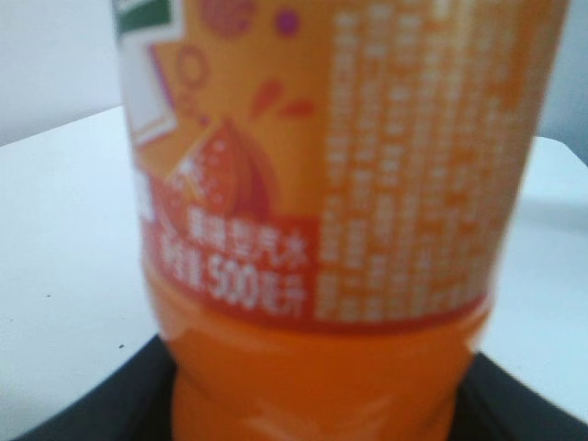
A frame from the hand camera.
Question: How far is the spot at x=522, y=307 from me, looking through this camera?
[A] 121.8 centimeters
[B] 64.7 centimeters
[C] 34.3 centimeters
[D] 18.2 centimeters
Answer: [D]

Question: Between the spot at x=54, y=87 and the spot at x=91, y=336, which is nearer the lens?
[A] the spot at x=54, y=87
[B] the spot at x=91, y=336
Answer: [B]

Question: I want the one farther from the camera, the spot at x=91, y=309 or the spot at x=63, y=114.
[A] the spot at x=91, y=309
[B] the spot at x=63, y=114
Answer: [B]

Question: How far is it from the spot at x=533, y=301 over to the spot at x=91, y=309?
[A] 33.2 centimeters
[B] 17.6 centimeters
Answer: [B]

Question: How much depth separates the spot at x=533, y=301 from the spot at x=76, y=222?
[A] 5.0 centimeters
[B] 10.6 centimeters
[C] 22.6 centimeters
Answer: [A]

